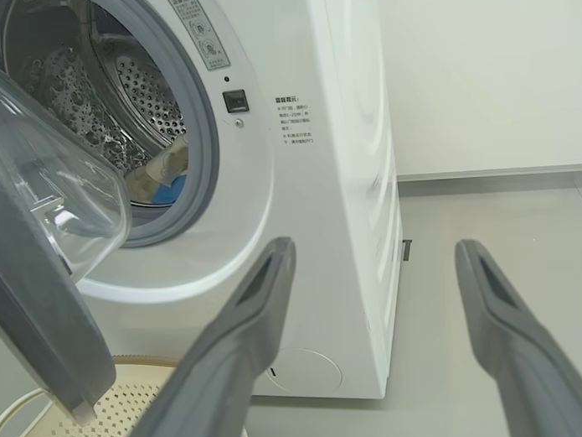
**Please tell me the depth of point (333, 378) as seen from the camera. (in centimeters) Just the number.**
57.2

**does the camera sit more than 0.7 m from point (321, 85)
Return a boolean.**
False

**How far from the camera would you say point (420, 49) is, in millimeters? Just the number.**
894

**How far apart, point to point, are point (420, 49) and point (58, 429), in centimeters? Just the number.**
94.0

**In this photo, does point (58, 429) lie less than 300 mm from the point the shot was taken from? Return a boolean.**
False

